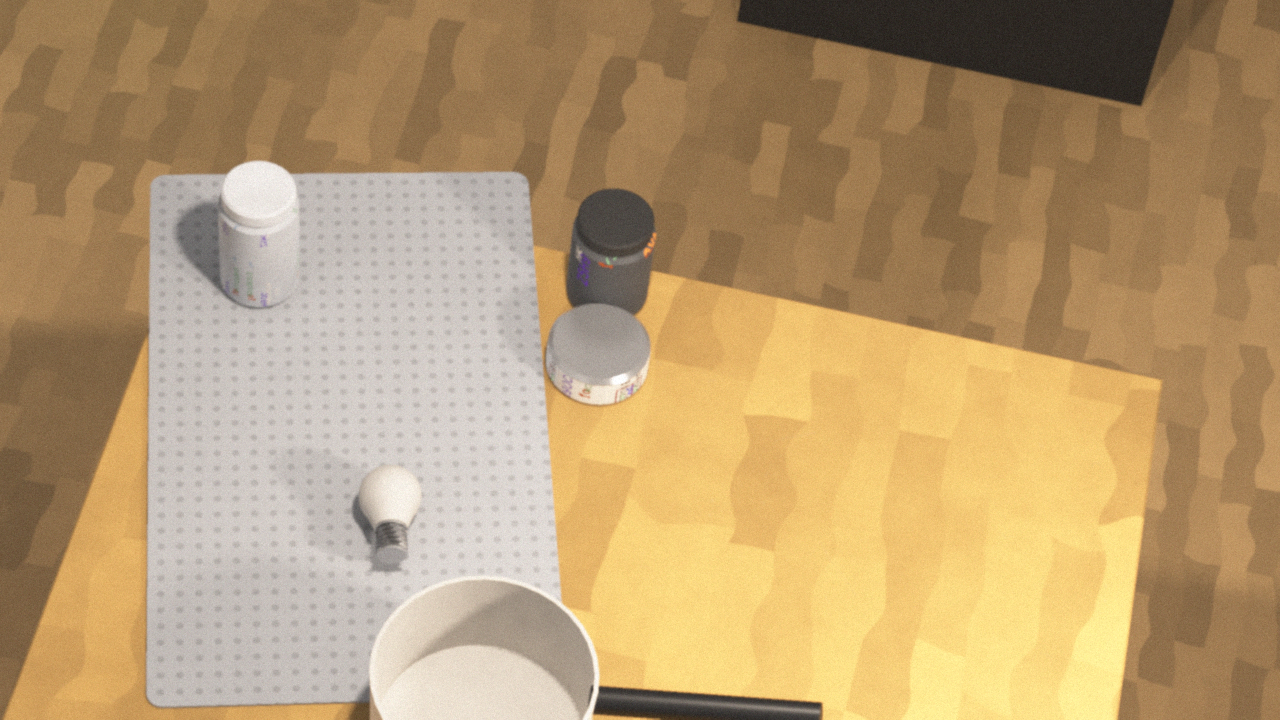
1. distance from camera to the spot at pixel x=389, y=500? [m]
roughly 2.58 m
2. Estimate how far from the lens the spot at pixel x=435, y=108 is. [m]
roughly 3.72 m
3. What's the z-distance of the can located at x=598, y=353 from the camera? [m]
roughly 2.70 m
4. Next: depth of the spot at pixel x=1276, y=581 minus depth of the spot at pixel x=682, y=709. [m]
roughly 1.01 m
5. How far is the bulb located at x=390, y=509 from where the picture was taken? [m]
roughly 2.58 m
